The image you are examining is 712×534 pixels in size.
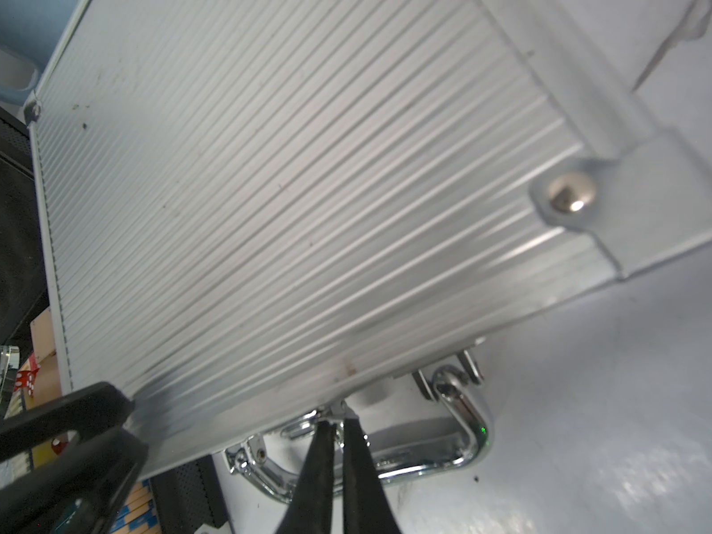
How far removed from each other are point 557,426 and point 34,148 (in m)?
0.27

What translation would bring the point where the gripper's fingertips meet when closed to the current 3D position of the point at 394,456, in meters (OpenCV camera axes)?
(0.020, 0.021, 0.026)

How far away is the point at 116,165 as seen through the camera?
0.391ft

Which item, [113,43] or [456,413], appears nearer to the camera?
[456,413]

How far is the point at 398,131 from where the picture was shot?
6.8 centimetres

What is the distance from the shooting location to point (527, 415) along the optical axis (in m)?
0.10

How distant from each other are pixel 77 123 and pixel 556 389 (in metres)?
0.23

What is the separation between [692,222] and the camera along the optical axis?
0.154 feet

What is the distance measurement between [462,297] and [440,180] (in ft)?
0.07

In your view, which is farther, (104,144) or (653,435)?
(104,144)

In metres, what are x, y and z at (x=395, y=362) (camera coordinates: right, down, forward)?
(0.008, 0.019, 0.065)

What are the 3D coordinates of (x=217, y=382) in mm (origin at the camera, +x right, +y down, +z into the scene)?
(-42, 32, 88)

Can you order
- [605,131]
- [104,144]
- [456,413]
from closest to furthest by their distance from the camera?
[605,131] < [456,413] < [104,144]

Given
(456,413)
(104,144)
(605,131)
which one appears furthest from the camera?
(104,144)

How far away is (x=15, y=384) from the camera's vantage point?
215 millimetres

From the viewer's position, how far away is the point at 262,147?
0.09m

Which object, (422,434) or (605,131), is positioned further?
(422,434)

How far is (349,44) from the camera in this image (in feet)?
0.25

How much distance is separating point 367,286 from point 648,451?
0.10m

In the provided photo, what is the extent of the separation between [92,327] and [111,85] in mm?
99

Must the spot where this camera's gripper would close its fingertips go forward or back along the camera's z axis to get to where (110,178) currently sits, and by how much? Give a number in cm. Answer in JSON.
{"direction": "forward", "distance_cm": 2.6}

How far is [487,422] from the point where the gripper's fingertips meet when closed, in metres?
0.05

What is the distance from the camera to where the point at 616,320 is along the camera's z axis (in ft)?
0.32

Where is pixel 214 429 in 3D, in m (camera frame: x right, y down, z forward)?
(-0.043, 0.046, 0.088)

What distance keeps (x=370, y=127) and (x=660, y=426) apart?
113 mm

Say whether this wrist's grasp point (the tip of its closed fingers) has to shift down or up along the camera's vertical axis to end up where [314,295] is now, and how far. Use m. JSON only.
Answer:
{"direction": "up", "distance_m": 0.044}

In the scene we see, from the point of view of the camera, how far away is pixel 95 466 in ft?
0.25
